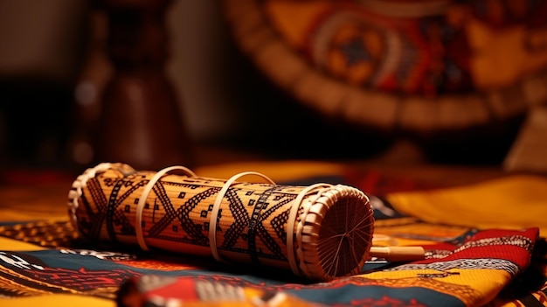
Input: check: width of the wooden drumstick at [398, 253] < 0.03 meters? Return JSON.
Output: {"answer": true}
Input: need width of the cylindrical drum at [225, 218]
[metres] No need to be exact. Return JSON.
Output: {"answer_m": 0.06}
